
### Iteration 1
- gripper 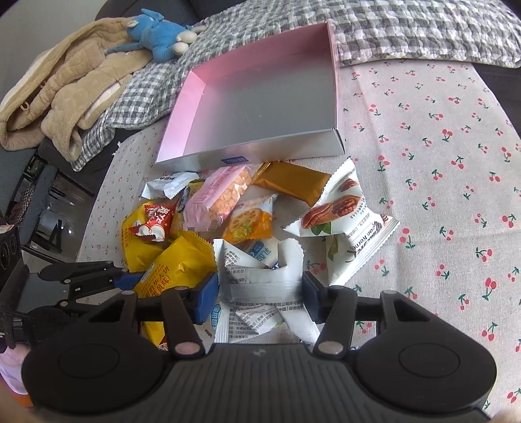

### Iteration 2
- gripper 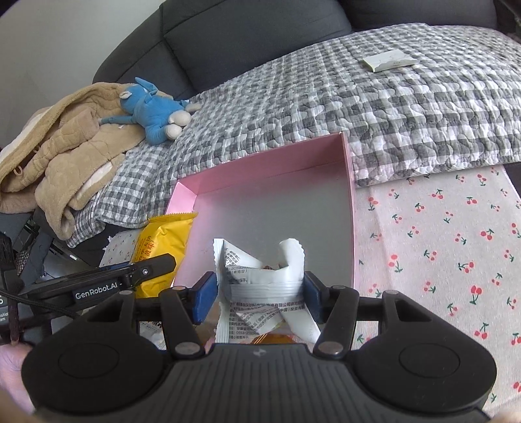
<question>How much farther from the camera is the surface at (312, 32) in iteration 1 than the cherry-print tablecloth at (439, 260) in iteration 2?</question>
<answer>2.9 in</answer>
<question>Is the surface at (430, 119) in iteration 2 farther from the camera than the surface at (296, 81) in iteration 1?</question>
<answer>nope</answer>
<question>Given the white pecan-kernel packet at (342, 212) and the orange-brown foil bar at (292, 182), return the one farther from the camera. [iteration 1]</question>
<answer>the orange-brown foil bar</answer>
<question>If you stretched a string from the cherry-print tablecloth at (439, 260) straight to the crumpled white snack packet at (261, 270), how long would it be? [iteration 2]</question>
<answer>about 7.1 in</answer>
